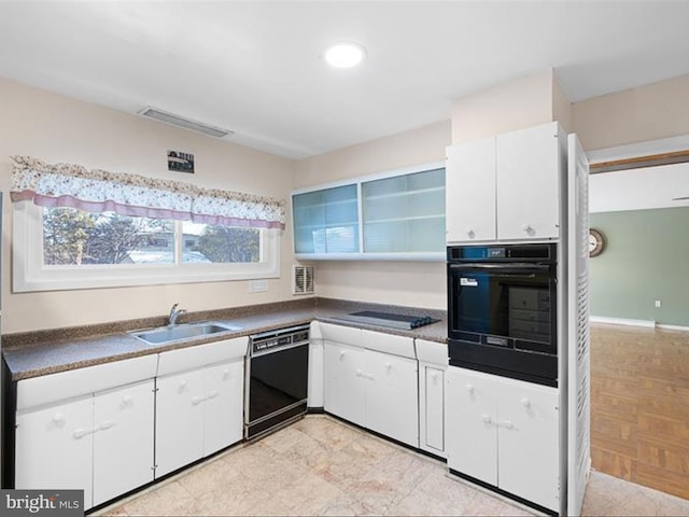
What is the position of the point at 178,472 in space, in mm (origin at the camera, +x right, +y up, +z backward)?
(-1038, -1333, -2238)

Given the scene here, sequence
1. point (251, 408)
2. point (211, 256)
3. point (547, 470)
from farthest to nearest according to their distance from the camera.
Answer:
point (211, 256) → point (251, 408) → point (547, 470)

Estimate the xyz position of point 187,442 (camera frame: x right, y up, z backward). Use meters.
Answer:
(-0.99, -1.16, -2.26)

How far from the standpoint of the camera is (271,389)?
273cm

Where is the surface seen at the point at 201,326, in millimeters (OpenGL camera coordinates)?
(-1114, -534, -2801)

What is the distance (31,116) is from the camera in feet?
7.03

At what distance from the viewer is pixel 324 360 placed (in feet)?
9.89

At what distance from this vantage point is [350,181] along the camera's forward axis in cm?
314

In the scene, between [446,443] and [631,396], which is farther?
[631,396]

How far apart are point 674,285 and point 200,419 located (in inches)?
344

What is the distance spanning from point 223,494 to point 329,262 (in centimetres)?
219

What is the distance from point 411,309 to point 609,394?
2.32 m

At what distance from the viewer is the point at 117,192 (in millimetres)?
2449

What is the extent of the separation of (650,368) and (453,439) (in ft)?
12.6

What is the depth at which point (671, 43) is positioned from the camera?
1.70 metres

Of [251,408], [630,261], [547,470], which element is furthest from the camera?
[630,261]

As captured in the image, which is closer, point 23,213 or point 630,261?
point 23,213

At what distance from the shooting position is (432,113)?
8.48ft

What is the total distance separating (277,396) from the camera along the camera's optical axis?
9.10 ft

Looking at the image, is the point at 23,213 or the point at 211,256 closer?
the point at 23,213

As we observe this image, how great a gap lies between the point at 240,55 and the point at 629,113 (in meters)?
2.25

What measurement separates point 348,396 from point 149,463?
4.55 feet

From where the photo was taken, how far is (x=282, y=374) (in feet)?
9.19
